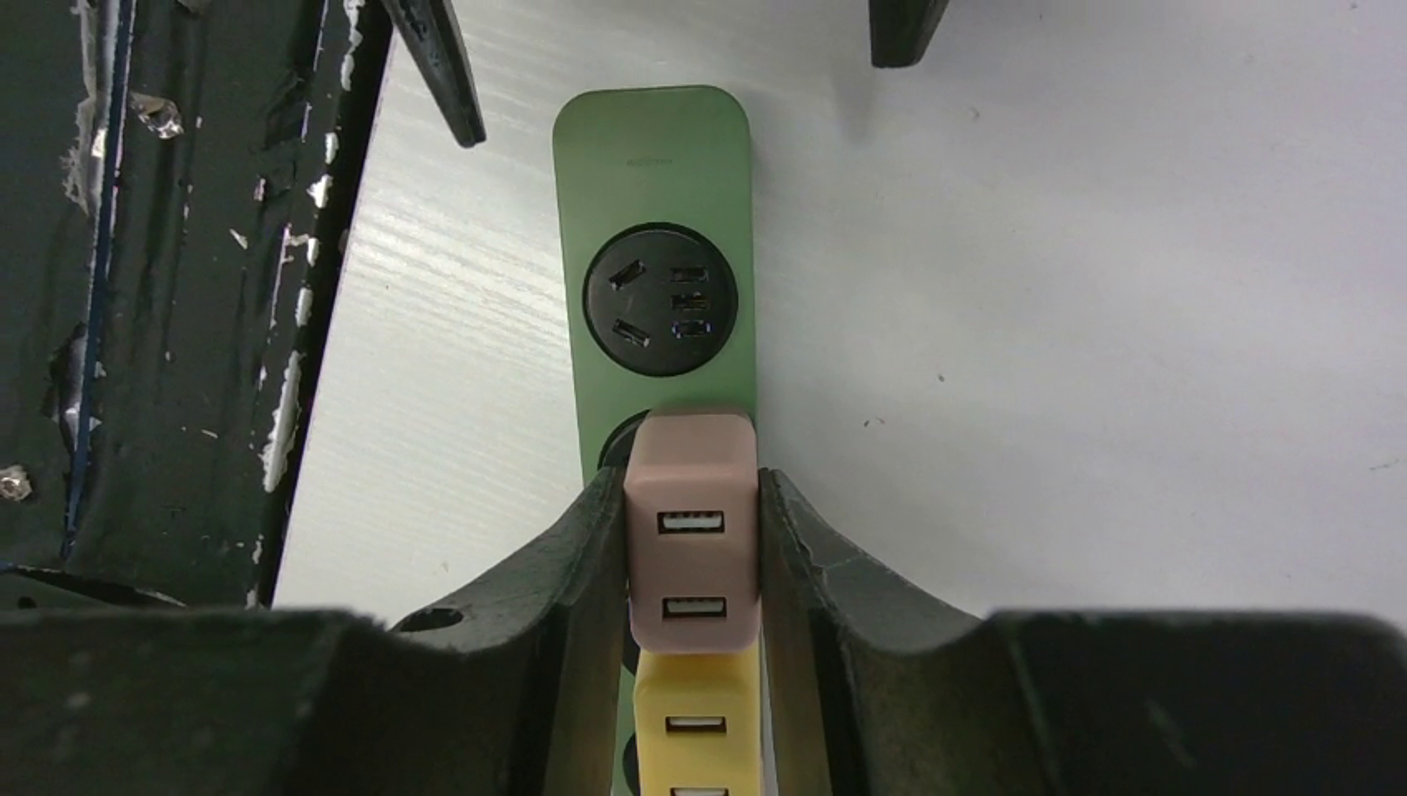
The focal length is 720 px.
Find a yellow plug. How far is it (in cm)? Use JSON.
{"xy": [696, 689], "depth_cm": 14.4}
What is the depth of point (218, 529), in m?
0.229
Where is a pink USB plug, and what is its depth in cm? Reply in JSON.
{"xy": [691, 471], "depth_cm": 13.3}
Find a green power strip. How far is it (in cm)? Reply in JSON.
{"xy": [652, 145], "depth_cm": 16.1}
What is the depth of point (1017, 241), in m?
0.193
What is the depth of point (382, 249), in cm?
20.4
